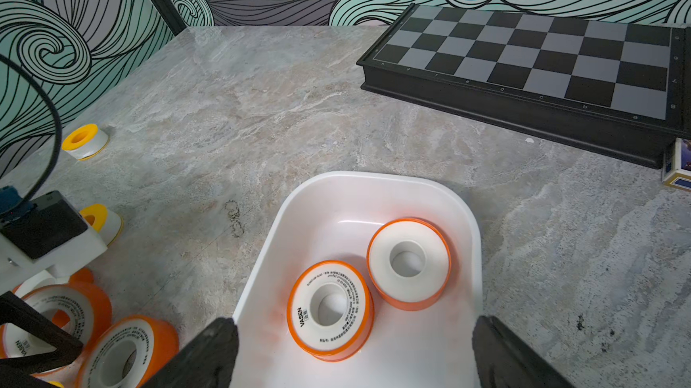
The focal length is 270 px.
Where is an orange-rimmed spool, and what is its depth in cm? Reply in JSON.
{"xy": [329, 308], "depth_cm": 23.1}
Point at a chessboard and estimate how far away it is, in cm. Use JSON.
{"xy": [609, 72], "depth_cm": 29.4}
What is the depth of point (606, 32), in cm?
33.2
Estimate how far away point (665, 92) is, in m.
0.265
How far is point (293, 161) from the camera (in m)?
0.359
